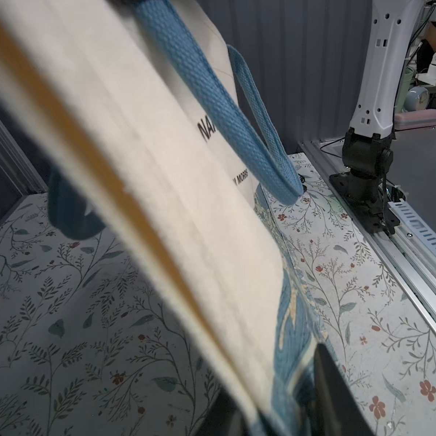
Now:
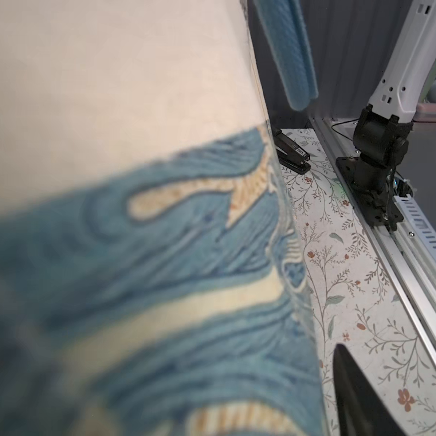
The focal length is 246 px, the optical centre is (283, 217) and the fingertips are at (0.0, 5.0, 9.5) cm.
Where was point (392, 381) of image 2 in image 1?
[413, 375]
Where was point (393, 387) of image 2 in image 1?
[414, 380]
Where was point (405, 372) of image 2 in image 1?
[423, 364]
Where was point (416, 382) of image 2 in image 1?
[435, 372]
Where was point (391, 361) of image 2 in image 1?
[408, 356]
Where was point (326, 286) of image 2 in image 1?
[338, 295]
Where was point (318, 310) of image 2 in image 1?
[334, 319]
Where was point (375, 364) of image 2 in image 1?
[394, 361]
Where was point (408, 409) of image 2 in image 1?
[432, 398]
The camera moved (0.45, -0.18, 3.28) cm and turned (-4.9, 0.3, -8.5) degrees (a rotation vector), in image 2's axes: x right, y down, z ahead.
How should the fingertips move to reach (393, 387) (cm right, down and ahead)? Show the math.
Same point in image 1: (414, 380)
Lens distortion: small
Corrected for the turn = (414, 380) rotated by (4.9, -0.3, 8.5) degrees = (383, 367)
Parallax in y = 367 - 387 = -20 px
Pixels from centre = 367 - 217 = 150 px
Depth = (focal length × move down - pixels from centre × move ahead) / parallax = (246 × (-0.18) - 150 × 3.28) / (-20) = (-44.28 - 492) / (-20) = -536.28 / (-20) = 26.8 cm
Right of the camera ≈ 12.0 cm
Down from the camera ≈ 17.5 cm
From the fingertips = (right, down, depth) - fingertips = (12.0, 17.5, 26.8) - (0.0, 5.0, 9.5) = (12.0, 12.5, 17.3) cm
Would the fingertips close on that exact spot? no
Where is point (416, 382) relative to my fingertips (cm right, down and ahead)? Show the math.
Same point in image 1: (435, 372)
Lens distortion: small
Corrected for the turn = (435, 372) rotated by (4.9, -0.3, 8.5) degrees = (404, 363)
Parallax in y = 363 - 382 = -19 px
Pixels from centre = 363 - 217 = 146 px
Depth = (focal length × move down - pixels from centre × move ahead) / parallax = (246 × (-0.18) - 146 × 3.28) / (-19) = (-44.28 - 478.88) / (-19) = -523.16 / (-19) = 27.5 cm
Right of the camera ≈ 14.8 cm
Down from the camera ≈ 17.4 cm
From the fingertips = (right, down, depth) - fingertips = (14.8, 17.4, 27.5) - (0.0, 5.0, 9.5) = (14.8, 12.4, 18.0) cm
Would the fingertips close on that exact spot? no
